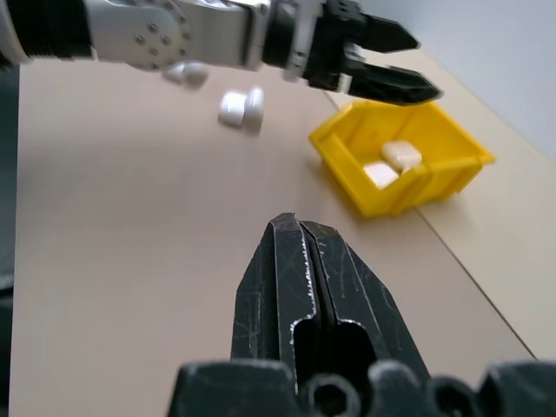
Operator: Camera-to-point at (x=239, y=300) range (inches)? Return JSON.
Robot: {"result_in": 2.5}
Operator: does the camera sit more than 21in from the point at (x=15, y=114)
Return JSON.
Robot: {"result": false}
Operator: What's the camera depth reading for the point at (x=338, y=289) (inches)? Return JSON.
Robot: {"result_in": 2.5}
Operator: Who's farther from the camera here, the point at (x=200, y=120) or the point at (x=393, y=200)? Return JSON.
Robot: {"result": "point at (x=200, y=120)"}
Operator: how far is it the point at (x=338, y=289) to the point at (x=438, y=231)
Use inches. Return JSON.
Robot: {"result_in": 14.1}
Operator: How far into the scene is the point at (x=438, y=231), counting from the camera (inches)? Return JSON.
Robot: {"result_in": 14.9}
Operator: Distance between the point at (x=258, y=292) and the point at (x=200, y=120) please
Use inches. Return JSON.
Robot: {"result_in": 14.5}
